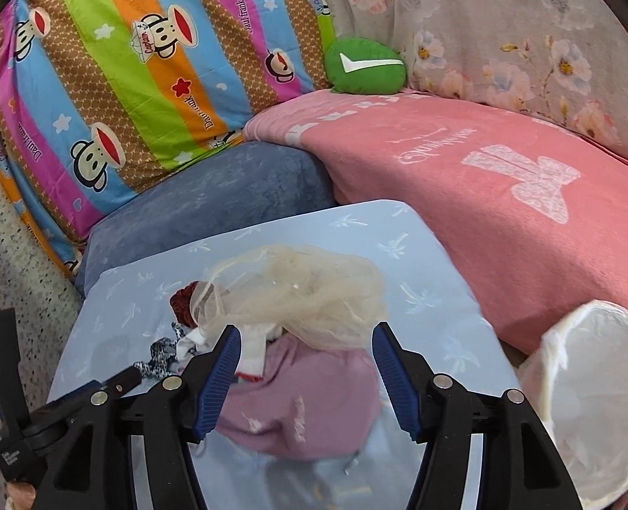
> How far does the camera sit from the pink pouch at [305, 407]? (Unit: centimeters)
16.5
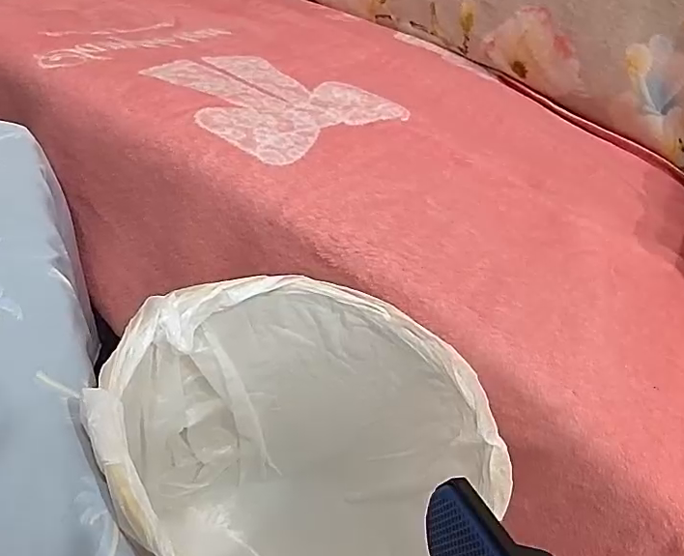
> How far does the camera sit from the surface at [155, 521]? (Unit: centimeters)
24.5
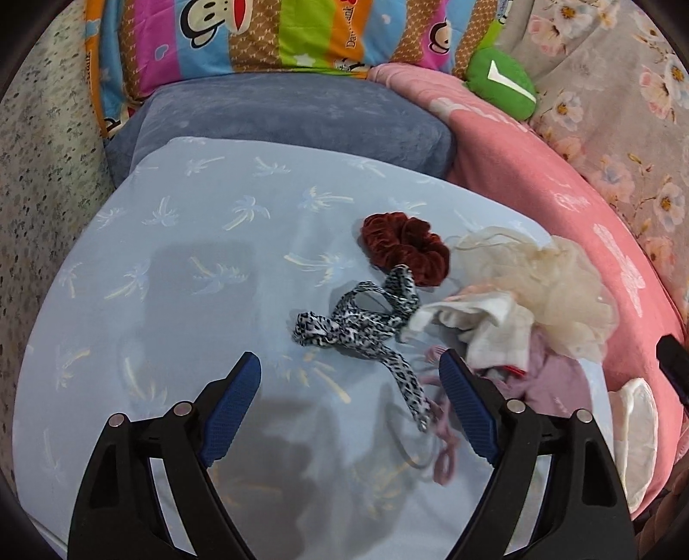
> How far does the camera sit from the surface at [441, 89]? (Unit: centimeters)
62.4
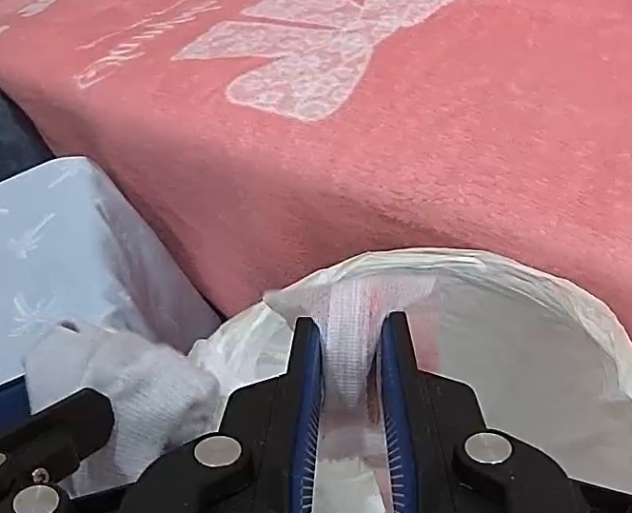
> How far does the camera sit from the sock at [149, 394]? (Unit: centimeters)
15.8
